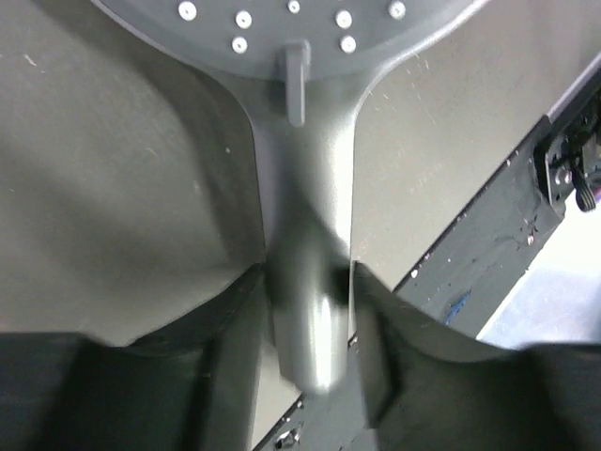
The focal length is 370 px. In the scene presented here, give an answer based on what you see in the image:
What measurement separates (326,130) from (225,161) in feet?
0.142

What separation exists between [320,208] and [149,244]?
0.060 meters

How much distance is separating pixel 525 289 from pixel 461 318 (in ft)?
0.321

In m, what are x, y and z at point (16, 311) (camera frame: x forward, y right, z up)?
(0.109, -0.087, -0.026)

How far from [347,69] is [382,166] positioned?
0.086 meters

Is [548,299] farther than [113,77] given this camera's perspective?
Yes

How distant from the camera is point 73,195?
108 mm

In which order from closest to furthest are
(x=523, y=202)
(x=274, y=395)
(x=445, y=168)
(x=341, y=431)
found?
(x=274, y=395) < (x=445, y=168) < (x=341, y=431) < (x=523, y=202)

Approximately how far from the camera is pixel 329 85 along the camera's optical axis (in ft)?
0.326

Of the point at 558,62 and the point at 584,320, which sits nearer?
the point at 558,62

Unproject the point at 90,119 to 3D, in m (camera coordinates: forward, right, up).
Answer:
(0.104, -0.061, 0.030)

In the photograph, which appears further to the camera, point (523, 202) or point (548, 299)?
point (548, 299)

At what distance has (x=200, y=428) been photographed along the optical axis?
0.209ft

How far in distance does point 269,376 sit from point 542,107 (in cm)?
24.7

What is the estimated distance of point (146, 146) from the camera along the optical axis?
11.5 centimetres

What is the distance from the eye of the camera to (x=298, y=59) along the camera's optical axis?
92 mm

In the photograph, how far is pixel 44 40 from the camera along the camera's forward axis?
0.305ft

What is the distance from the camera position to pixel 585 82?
0.272m

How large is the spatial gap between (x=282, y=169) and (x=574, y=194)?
0.323 m

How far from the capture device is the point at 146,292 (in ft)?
0.427

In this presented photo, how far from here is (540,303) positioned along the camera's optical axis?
0.358 meters

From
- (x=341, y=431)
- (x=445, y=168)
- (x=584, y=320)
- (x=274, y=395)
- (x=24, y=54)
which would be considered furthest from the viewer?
(x=584, y=320)

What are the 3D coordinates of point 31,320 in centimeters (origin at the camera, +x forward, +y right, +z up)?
(11.2, -8.5, -2.9)
